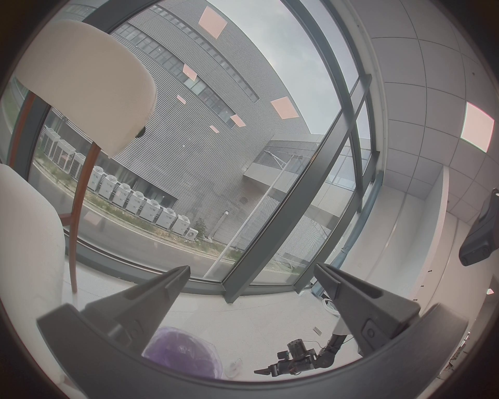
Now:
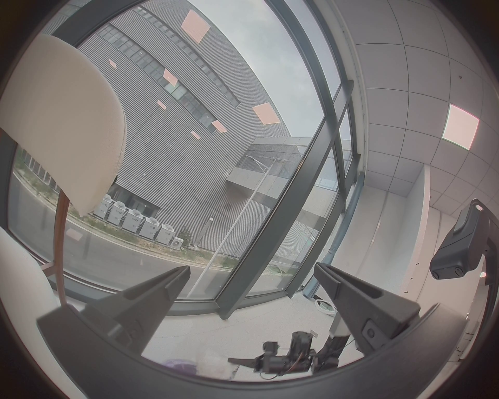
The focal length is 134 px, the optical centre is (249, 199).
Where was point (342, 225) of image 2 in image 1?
[356, 225]
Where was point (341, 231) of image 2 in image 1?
[356, 230]
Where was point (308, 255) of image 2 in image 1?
[318, 253]
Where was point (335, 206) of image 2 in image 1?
[350, 205]
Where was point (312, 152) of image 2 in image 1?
[326, 145]
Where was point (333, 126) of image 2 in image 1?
[349, 119]
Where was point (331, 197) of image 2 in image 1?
[347, 197]
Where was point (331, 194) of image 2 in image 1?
[348, 194]
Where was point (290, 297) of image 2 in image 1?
[298, 292]
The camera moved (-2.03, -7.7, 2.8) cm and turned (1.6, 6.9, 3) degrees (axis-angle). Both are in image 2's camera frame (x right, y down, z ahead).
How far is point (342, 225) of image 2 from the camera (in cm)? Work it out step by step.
Match in image 1: (356, 225)
Lens distortion: too large to triangulate
Depth ≈ 257.6 cm
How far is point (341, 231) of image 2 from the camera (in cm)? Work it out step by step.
Match in image 1: (356, 230)
Lens distortion: too large to triangulate
Depth ≈ 251.7 cm
